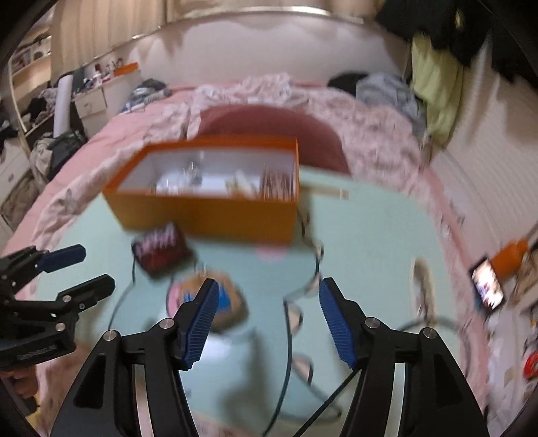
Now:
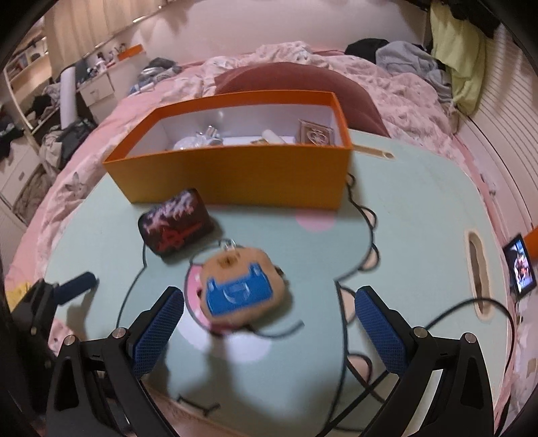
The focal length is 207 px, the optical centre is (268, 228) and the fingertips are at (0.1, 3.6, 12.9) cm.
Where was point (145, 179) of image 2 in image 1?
[136, 211]
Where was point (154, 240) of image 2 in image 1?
[144, 262]
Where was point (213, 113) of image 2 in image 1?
[194, 153]
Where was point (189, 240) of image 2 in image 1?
[171, 262]
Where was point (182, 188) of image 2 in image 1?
[166, 221]
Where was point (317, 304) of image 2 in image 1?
[268, 318]
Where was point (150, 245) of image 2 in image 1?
[141, 265]
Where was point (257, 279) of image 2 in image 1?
[221, 296]
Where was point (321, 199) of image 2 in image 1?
[276, 235]
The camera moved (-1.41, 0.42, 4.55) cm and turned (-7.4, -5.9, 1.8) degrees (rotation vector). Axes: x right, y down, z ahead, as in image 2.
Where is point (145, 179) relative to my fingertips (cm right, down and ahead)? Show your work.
In image 1: (136, 211)
Lens distortion: too large to triangulate
Depth by eye ≈ 17.2 cm
Right of the camera ≈ -12.0 cm
Down from the camera ≈ -4.8 cm
Offset = (right, down, depth) - fingertips = (-12.0, -4.8, 17.2) - (0.1, 3.6, 12.9) = (-12.1, -8.4, 4.3) cm
Would the fingertips close on that exact spot? no
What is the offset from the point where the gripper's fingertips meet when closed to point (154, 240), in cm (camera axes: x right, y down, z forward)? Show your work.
In image 1: (144, 262)
Lens distortion: too large to triangulate
Depth by eye ≈ 14.1 cm
Right of the camera ≈ -8.8 cm
Down from the camera ≈ 0.9 cm
Offset = (right, down, depth) - fingertips = (-8.8, 0.9, 14.1) - (0.1, 3.6, 12.9) = (-8.9, -2.7, 1.2) cm
Would the fingertips close on that exact spot? no
